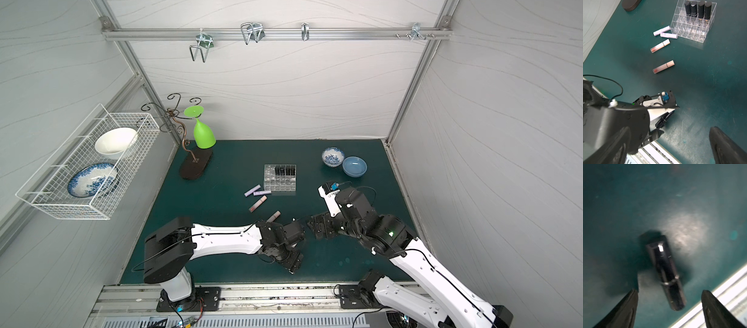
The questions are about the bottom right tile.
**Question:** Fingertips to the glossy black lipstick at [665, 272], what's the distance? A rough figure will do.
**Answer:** about 3 cm

